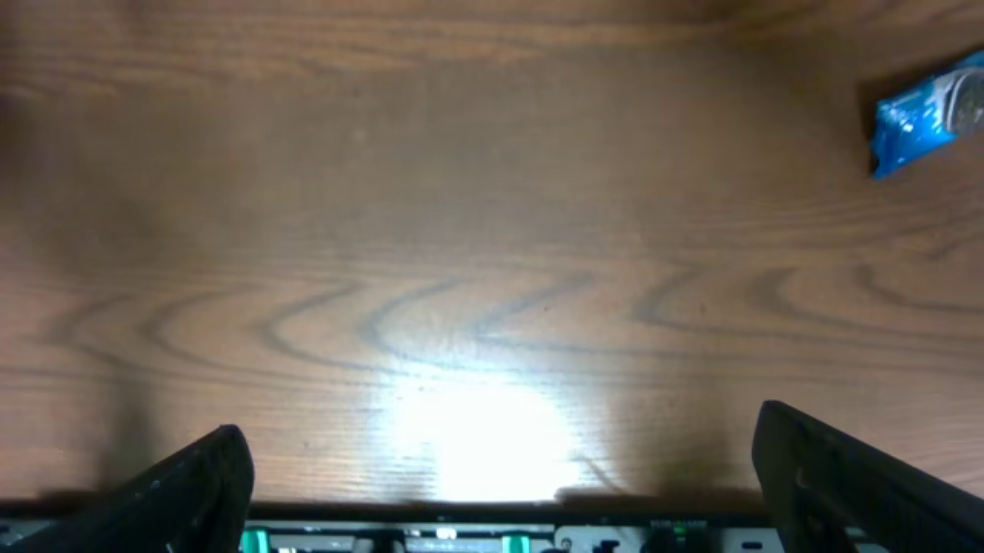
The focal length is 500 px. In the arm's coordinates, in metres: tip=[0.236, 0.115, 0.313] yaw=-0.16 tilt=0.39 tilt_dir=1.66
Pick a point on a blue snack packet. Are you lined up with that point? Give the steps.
Blue snack packet: pixel (934, 112)
Where the gripper would land: (527, 296)
Error right in the picture ~ 0.279 m
Error up in the picture ~ 0.136 m
Picture right, in the arm's axes = (cos(yaw), sin(yaw)) = (cos(-0.16), sin(-0.16)) = (0.987, -0.159)
Picture up, in the arm's axes = (-sin(yaw), cos(yaw)) = (0.159, 0.987)
Move = error right * picture right + error up * picture up = 0.279 * (0.987, -0.159) + 0.136 * (0.159, 0.987) = (0.297, 0.090) m
New position = tip + move = (0.236, 0.115) + (0.297, 0.090) = (0.533, 0.205) m
Length of the move = sqrt(0.297**2 + 0.090**2) = 0.310 m
Lined up (within 0.02 m)? 0.310 >= 0.02, so no
